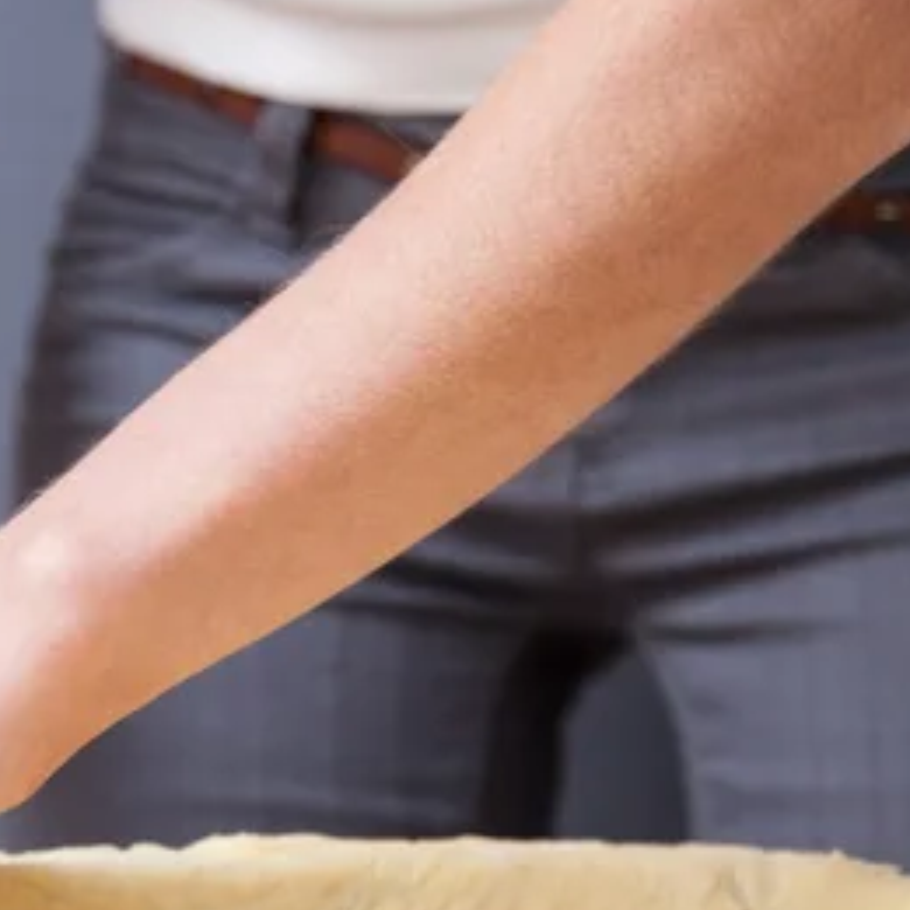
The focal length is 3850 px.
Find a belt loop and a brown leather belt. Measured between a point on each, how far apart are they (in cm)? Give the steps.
Belt loop: at (281, 166), depth ~ 127.2 cm
Brown leather belt: at (400, 159), depth ~ 126.1 cm
Gap across the image ~ 3.8 cm
Depth gap = 127.2 - 126.1 = 1.1 cm
Distance = sqrt(gap across the image**2 + depth gap**2) = sqrt(3.8**2 + 1.1**2) = 4.0 cm
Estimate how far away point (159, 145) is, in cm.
132.5
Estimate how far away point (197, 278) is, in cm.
129.9
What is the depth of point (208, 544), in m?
1.00
